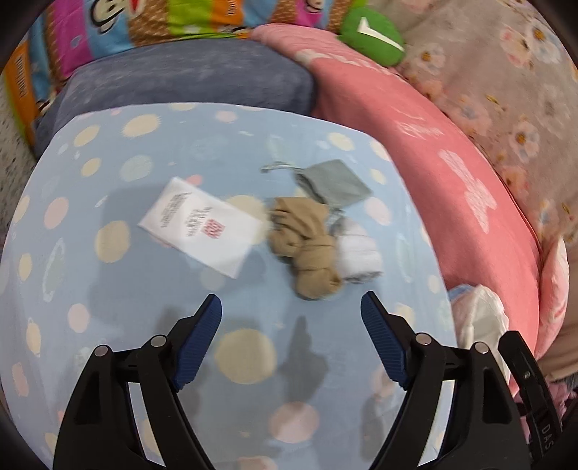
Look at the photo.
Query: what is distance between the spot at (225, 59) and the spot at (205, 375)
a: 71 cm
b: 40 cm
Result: a
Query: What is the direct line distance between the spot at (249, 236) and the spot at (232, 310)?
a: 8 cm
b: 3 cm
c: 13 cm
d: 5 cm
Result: a
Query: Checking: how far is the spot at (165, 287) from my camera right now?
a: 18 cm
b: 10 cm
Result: a
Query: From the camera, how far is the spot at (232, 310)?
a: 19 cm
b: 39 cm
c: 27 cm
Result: a
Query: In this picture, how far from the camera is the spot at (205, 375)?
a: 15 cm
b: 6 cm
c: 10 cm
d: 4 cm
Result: a
